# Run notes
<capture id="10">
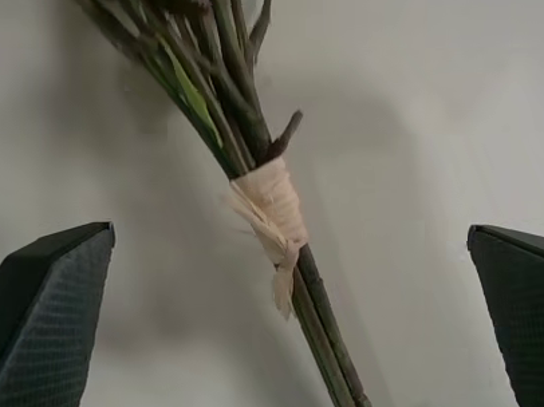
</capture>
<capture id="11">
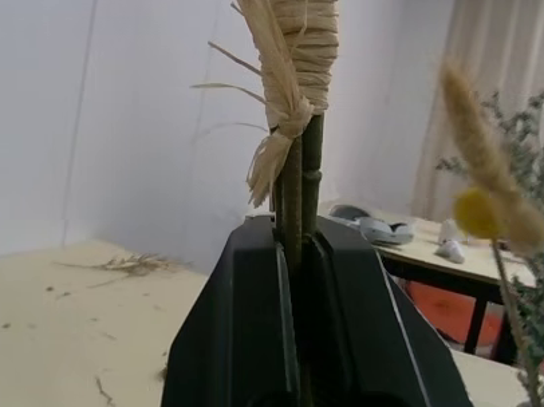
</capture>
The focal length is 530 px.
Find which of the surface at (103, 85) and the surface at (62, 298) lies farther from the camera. surface at (103, 85)
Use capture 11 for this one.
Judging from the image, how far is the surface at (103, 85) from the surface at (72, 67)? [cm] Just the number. 6.8
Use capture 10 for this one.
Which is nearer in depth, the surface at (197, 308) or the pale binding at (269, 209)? pale binding at (269, 209)
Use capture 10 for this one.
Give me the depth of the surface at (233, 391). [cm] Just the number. 14.6
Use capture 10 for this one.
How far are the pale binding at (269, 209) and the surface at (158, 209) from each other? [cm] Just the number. 3.9
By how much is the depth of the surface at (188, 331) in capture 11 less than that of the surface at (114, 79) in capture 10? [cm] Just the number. 8.4
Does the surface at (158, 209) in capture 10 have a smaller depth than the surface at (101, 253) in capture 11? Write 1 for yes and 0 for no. 1
